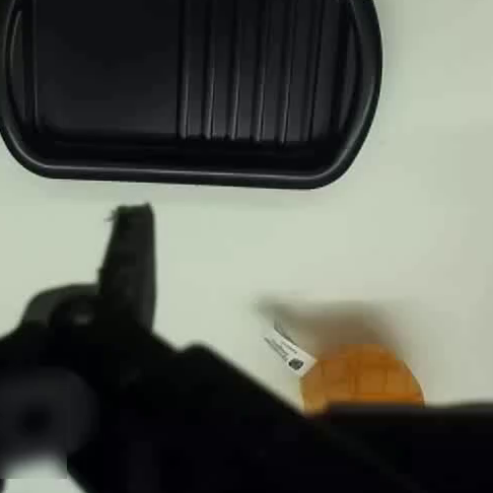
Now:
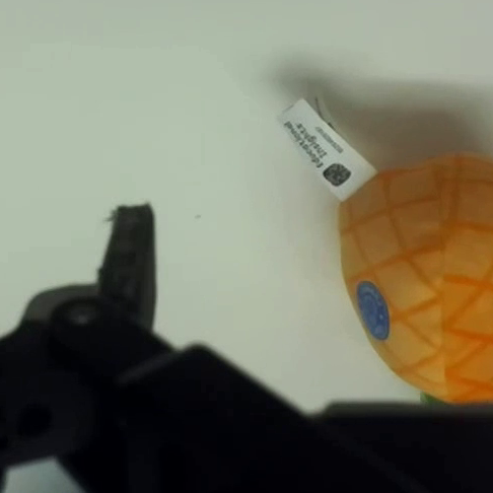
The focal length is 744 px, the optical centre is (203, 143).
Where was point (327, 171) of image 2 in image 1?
[290, 363]
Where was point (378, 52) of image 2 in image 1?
[312, 288]
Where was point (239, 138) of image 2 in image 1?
[240, 340]
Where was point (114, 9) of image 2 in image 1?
[163, 280]
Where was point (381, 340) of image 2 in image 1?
hidden
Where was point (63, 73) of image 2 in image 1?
hidden
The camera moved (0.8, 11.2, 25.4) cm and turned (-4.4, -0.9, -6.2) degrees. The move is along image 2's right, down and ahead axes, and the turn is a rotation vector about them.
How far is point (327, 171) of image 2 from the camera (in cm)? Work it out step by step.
Same point in image 1: (290, 363)
Lens distortion: small
Without the rotation = (290, 363) rotated by (4.4, 0.9, 6.2) degrees = (279, 311)
Parallax in y = 311 − 171 = 140 px
Pixels from centre = 311 − 143 = 168 px
Depth = (focal length × move down − pixels from centre × move ahead) / parallax = (744 × 11.2 − 168 × 25.4) / 140 = (8332.8 − 4267.2) / 140 = 4065.6 / 140 = 29.0 cm
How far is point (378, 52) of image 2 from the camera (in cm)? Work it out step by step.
Same point in image 1: (312, 288)
Lens distortion: small
Without the rotation = (312, 288) rotated by (4.4, 0.9, 6.2) degrees = (309, 241)
Parallax in y = 241 − 52 = 189 px
Pixels from centre = 241 − 143 = 98 px
Depth = (focal length × move down − pixels from centre × move ahead) / parallax = (744 × 11.2 − 98 × 25.4) / 189 = (8332.8 − 2489.2) / 189 = 5843.6 / 189 = 30.9 cm
